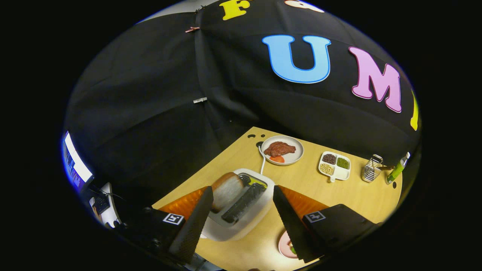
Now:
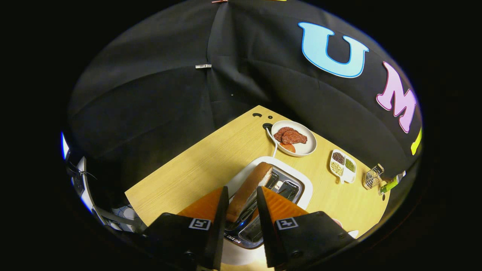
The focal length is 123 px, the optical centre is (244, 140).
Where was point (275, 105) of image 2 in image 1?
[267, 123]
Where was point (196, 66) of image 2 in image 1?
[193, 101]
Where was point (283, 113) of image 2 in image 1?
[274, 129]
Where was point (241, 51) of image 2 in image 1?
[226, 81]
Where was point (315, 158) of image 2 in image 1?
[304, 164]
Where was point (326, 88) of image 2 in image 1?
[303, 98]
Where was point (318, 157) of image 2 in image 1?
[307, 162]
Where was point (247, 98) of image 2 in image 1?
[244, 121]
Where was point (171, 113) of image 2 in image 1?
[181, 143]
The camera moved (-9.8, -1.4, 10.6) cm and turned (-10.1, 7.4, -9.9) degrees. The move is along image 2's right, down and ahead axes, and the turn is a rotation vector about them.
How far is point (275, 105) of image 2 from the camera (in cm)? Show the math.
In image 1: (267, 123)
Lens distortion: too large to triangulate
Depth by eye ≈ 64.7 cm
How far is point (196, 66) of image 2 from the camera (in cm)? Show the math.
In image 1: (193, 101)
Lens distortion: too large to triangulate
Depth by eye ≈ 51.2 cm
